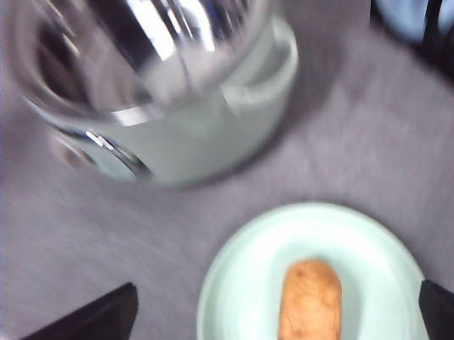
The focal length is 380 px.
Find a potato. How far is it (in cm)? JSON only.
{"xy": [309, 320], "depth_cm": 29.7}
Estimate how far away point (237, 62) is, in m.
0.294
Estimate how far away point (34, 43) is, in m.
0.346
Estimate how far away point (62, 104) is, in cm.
31.1
